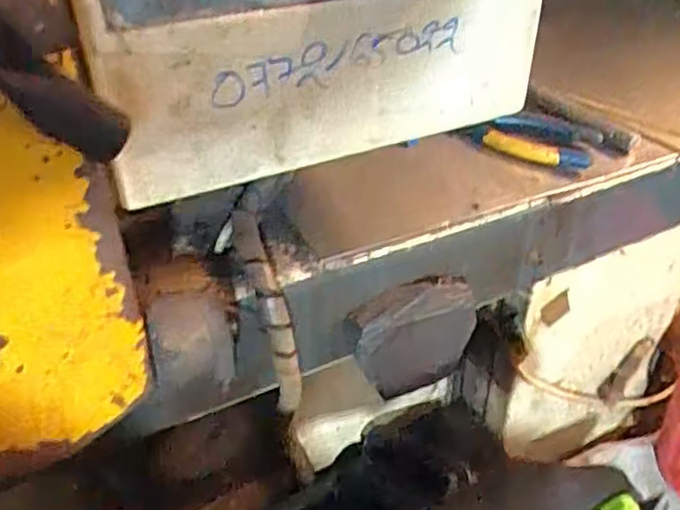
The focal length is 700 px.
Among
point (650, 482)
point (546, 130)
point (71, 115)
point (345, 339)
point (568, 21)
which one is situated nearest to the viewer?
point (71, 115)

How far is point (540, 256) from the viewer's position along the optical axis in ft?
1.678

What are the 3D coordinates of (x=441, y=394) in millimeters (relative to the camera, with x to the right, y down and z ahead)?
(101, 139, 688)

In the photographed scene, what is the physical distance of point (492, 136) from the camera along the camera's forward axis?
518mm

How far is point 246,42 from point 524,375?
399 millimetres

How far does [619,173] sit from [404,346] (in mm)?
213

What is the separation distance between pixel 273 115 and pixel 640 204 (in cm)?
34.3

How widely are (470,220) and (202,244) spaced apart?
175 mm

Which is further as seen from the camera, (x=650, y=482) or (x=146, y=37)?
(x=650, y=482)

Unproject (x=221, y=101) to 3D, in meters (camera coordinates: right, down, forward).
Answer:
(-0.051, -0.067, 0.306)

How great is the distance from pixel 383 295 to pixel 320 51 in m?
0.187

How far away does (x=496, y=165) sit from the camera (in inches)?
19.80

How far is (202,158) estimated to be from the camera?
0.315 m

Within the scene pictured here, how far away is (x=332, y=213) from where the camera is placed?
49.1 cm

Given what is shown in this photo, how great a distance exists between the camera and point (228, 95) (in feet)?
1.001

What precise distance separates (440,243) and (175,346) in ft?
0.632

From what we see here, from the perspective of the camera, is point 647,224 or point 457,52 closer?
point 457,52

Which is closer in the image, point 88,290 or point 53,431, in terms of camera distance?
point 88,290

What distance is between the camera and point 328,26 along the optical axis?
0.309 m

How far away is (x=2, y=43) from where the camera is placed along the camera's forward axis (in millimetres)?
217

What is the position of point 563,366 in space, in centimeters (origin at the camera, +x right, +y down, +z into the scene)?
(20.2, 10.1, 61.9)

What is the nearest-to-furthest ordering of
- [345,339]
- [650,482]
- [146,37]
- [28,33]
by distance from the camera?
[28,33], [146,37], [345,339], [650,482]

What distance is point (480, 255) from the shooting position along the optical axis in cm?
47.9
